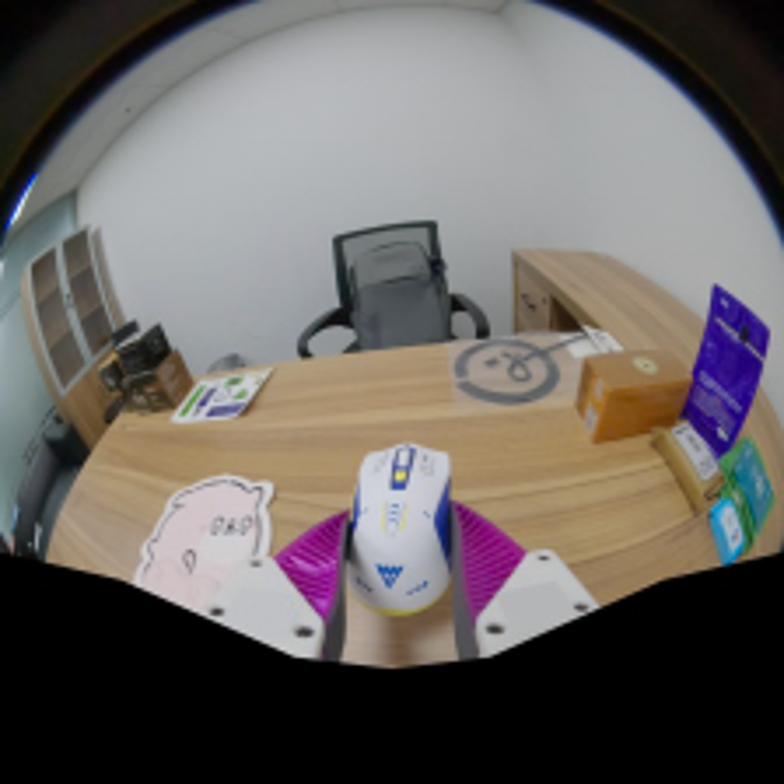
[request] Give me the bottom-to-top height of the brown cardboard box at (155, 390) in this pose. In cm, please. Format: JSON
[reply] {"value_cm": 9.3}
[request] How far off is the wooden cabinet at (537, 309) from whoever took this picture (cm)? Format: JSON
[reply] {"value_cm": 90.7}
